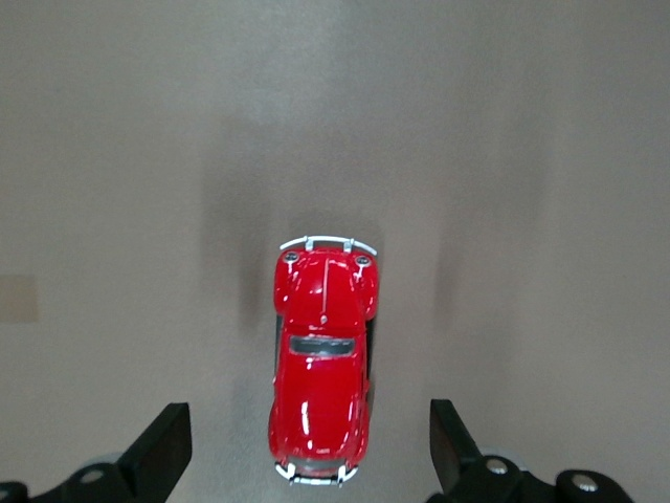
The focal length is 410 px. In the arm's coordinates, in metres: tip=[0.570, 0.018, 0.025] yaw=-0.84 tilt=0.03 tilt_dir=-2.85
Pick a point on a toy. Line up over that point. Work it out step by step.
Toy: at (321, 373)
Spot straight below the gripper: (312, 409)
Error right in the picture ~ 0.004 m
Error up in the picture ~ 0.019 m
Picture right, in the arm's axes = (cos(yaw), sin(yaw)) = (cos(-0.84), sin(-0.84)) = (0.667, -0.745)
Picture up, in the arm's axes = (-sin(yaw), cos(yaw)) = (0.745, 0.667)
Move = error right * picture right + error up * picture up = 0.004 * (0.667, -0.745) + 0.019 * (0.745, 0.667) = (0.017, 0.010) m
Goal = tip + move = (0.570, 0.018) + (0.017, 0.010) = (0.587, 0.028) m
Distance to move = sqrt(0.017**2 + 0.010**2) = 0.01972 m
Lined up to begin with (within 0.02 m)? 0.01972 < 0.02, so yes
